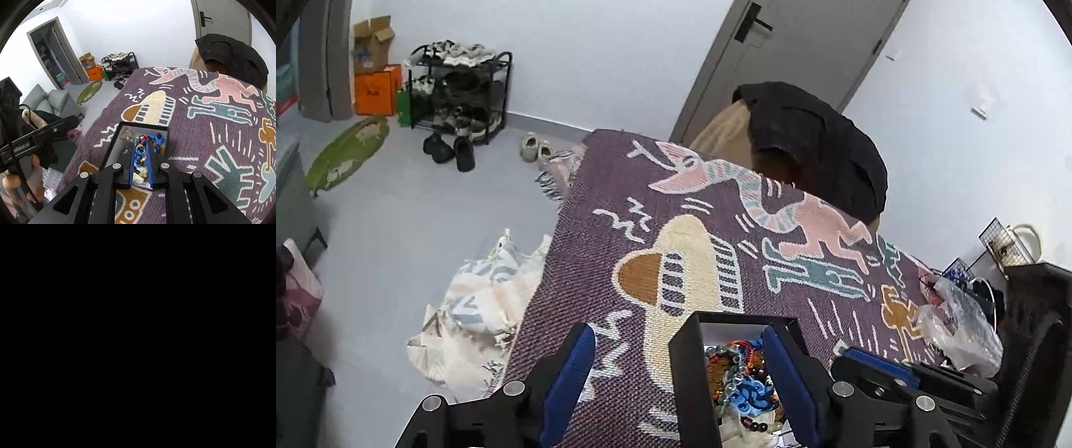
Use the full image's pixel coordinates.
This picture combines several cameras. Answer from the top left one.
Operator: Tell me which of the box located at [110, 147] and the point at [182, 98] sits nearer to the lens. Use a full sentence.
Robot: Comparing the box located at [110, 147] with the point at [182, 98], the nearer to the camera is the box located at [110, 147].
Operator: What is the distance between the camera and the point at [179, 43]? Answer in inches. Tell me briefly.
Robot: The depth of the point at [179, 43] is 45.5 in.
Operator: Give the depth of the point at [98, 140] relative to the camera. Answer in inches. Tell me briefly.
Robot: The depth of the point at [98, 140] is 10.9 in.
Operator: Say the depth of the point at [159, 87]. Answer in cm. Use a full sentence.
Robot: In this image, the depth of the point at [159, 87] is roughly 35.9 cm.
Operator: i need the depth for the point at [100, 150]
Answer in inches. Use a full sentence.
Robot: The estimated depth of the point at [100, 150] from the camera is 10.2 in.
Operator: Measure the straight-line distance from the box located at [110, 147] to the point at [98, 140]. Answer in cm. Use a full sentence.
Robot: The estimated distance from the point at [98, 140] to the box located at [110, 147] is 9.7 cm.
